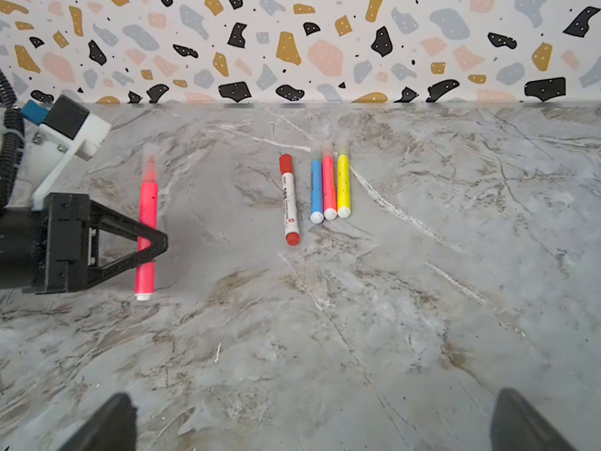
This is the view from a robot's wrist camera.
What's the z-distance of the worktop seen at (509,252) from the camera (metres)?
0.449

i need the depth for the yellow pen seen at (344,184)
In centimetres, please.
53.1

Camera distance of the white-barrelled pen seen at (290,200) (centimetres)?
52.9

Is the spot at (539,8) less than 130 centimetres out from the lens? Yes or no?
Yes

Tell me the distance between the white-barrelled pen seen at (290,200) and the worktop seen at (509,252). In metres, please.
0.247

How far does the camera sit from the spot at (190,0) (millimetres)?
647

